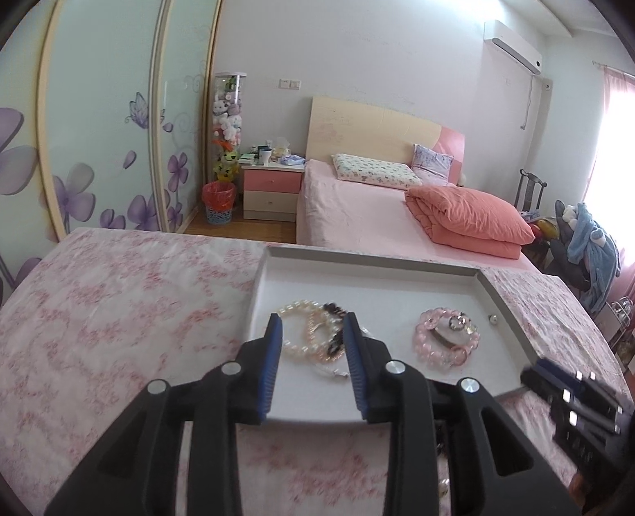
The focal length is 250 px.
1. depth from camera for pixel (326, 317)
25.4 cm
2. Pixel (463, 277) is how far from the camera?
34.5 cm
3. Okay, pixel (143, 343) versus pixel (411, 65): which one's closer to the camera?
pixel (143, 343)
